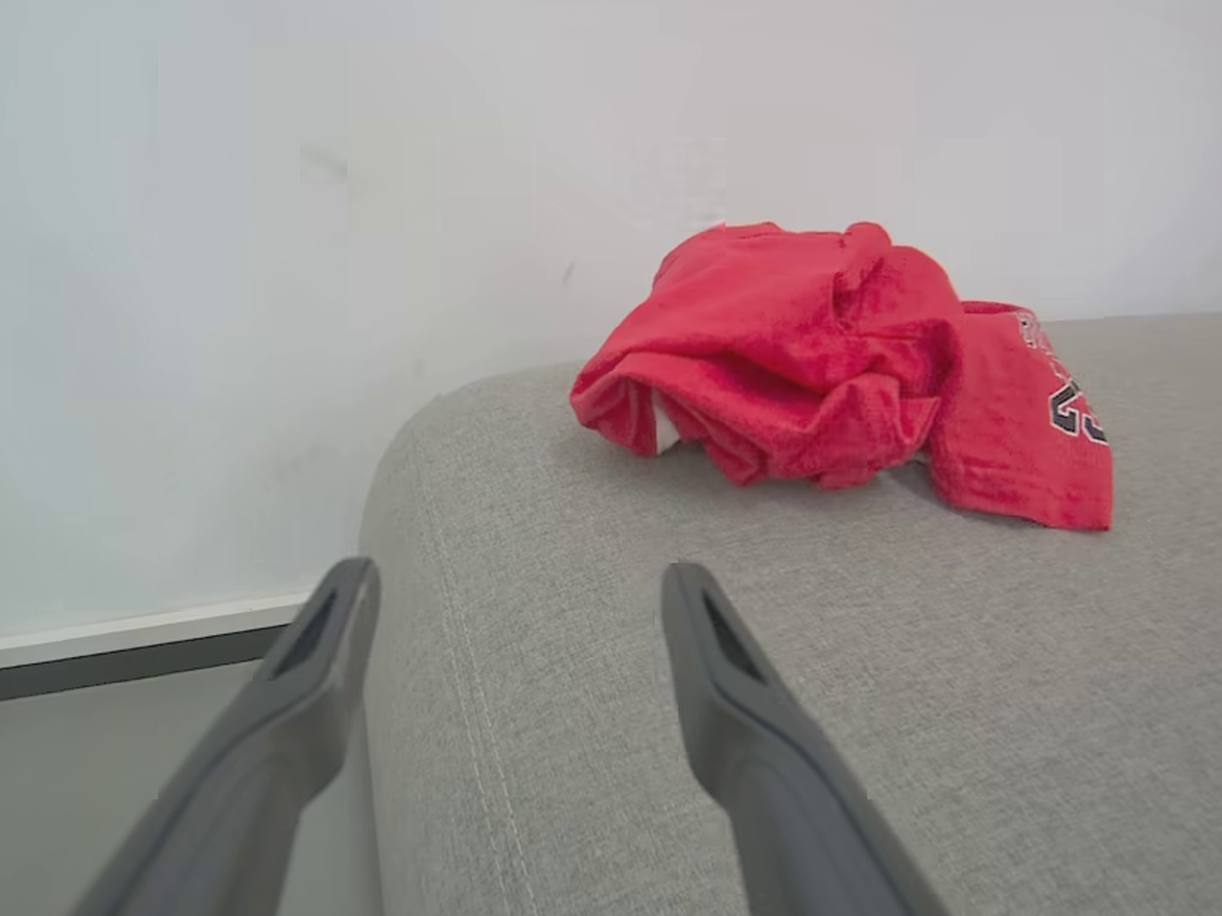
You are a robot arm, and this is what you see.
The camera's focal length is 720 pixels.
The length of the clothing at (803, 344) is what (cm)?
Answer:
19.0 centimetres.
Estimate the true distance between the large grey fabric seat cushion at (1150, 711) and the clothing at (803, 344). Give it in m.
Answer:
0.165 metres.
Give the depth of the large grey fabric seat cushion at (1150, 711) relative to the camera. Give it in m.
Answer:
0.207 metres.
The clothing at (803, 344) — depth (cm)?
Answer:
27.4 centimetres.
